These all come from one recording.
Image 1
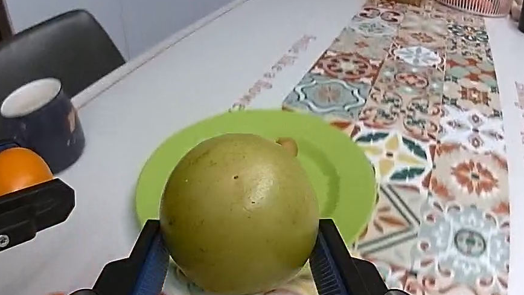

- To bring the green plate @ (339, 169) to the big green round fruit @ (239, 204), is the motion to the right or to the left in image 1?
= left
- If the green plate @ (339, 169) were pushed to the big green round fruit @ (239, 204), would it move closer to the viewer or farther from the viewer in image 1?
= closer
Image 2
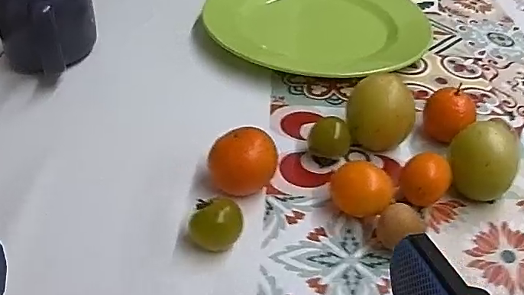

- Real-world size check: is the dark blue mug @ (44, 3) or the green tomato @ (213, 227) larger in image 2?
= dark blue mug
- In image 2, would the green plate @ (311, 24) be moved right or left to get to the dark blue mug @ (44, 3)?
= left
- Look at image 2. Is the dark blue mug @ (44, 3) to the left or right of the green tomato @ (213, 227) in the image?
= left
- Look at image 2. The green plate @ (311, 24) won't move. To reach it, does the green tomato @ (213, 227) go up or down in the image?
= up
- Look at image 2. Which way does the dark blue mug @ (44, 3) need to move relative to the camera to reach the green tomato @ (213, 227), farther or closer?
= closer
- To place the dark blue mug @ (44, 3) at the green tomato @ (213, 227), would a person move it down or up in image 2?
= down
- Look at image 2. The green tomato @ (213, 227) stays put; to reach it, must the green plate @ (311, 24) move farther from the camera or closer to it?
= closer
